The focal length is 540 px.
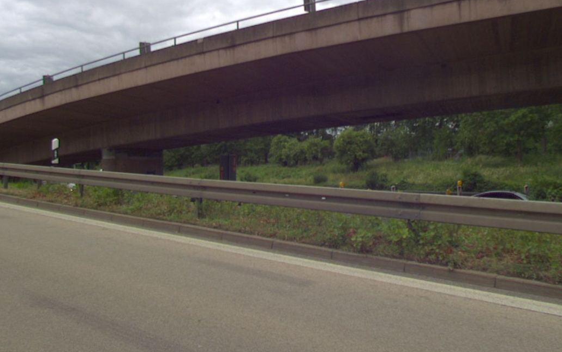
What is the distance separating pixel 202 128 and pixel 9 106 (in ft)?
36.6

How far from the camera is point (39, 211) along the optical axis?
11.6 m

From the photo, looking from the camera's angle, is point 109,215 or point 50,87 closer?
point 109,215

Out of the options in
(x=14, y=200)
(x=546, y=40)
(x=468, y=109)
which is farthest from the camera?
(x=468, y=109)

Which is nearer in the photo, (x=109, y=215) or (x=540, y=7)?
(x=109, y=215)

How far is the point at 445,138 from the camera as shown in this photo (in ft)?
197

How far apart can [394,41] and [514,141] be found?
37.3 metres

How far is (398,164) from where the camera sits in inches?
2605

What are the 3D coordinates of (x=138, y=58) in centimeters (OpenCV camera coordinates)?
(-565, -451, 2127)

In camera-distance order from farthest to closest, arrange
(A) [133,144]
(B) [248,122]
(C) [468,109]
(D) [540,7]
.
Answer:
1. (A) [133,144]
2. (B) [248,122]
3. (C) [468,109]
4. (D) [540,7]

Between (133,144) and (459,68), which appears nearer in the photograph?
(459,68)

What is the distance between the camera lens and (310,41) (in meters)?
17.3

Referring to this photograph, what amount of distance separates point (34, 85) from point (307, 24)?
16151 mm

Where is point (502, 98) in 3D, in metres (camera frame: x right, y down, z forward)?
(7.85, -2.66, 19.19)

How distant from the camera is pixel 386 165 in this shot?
65508mm

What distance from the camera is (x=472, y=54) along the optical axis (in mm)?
18503

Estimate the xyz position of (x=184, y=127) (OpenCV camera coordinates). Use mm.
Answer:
(-4571, -2261, 25622)

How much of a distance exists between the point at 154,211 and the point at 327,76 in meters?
12.2

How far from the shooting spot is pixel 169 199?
439 inches

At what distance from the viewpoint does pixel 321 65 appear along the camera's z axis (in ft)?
63.7

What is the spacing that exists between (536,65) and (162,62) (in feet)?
43.8

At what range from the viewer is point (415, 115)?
22076mm

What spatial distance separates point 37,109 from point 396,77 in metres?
17.3
